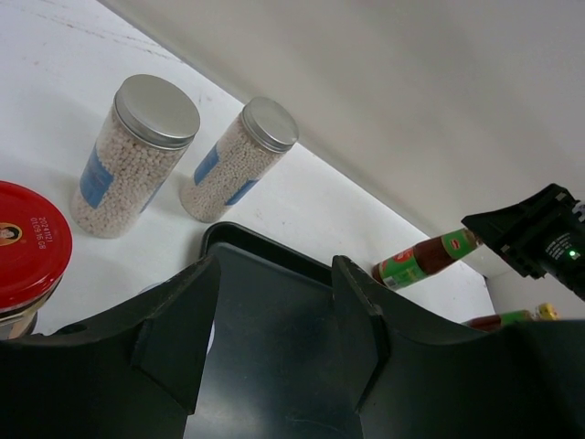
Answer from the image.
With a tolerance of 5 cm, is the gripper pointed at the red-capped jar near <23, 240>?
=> No
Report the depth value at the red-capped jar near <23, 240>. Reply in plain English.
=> The estimated depth of the red-capped jar near <23, 240> from the camera is 16.5 cm.
